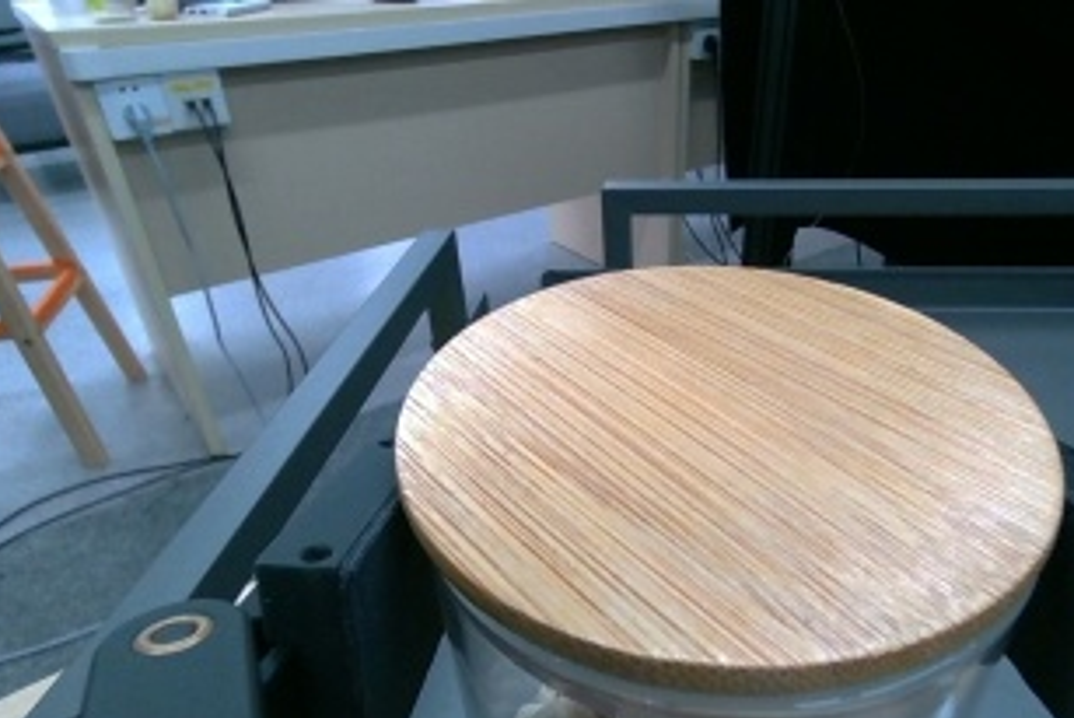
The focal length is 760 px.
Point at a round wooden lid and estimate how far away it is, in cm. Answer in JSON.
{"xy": [729, 471], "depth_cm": 7.0}
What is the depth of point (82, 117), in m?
1.115
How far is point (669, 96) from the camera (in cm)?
164.4
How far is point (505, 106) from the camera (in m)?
1.450
